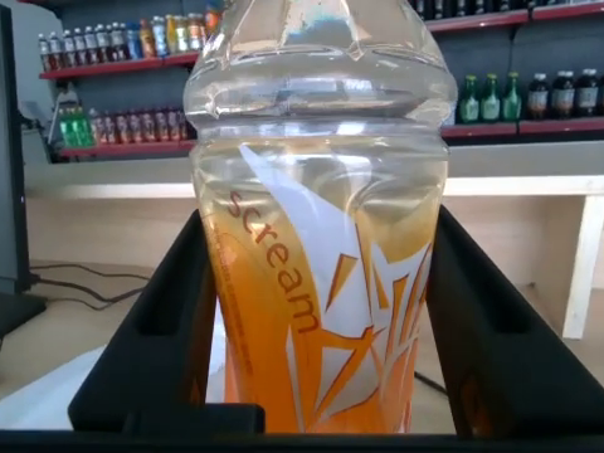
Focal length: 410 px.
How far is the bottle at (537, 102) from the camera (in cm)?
162.2
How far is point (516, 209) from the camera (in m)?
0.438
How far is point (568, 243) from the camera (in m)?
0.391
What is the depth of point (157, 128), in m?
1.974
